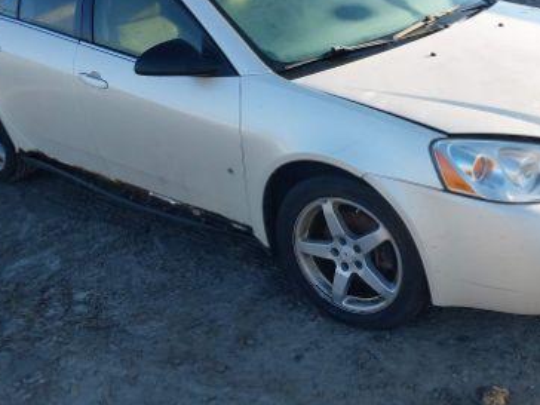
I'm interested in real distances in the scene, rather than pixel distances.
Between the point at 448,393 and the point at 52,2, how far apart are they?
10.1 feet

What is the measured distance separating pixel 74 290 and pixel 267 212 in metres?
1.19

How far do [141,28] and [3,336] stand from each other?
1597 mm

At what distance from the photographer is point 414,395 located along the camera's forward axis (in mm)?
2792

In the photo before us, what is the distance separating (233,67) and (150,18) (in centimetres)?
68

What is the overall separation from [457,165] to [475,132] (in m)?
0.14

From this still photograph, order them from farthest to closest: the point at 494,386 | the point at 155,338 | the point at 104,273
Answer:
the point at 104,273
the point at 155,338
the point at 494,386

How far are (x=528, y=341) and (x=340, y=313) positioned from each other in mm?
794

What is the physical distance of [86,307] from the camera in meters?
3.72

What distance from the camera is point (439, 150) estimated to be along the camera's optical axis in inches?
105

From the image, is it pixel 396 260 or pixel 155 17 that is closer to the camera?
pixel 396 260

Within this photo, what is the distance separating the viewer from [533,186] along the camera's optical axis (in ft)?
8.51

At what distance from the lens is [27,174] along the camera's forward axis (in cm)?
527

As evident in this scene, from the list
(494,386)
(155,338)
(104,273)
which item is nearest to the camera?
(494,386)

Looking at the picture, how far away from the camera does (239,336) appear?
10.9ft

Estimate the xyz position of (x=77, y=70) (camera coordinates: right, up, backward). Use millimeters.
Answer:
(-1004, 696, -3979)

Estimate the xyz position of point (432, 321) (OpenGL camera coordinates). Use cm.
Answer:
(70, -51, -318)

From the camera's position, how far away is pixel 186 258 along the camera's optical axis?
4007mm

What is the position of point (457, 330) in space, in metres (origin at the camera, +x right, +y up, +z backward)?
(0.79, -0.54, -3.10)

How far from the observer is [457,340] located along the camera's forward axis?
304 cm

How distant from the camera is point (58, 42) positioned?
417cm

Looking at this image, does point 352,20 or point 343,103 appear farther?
point 352,20
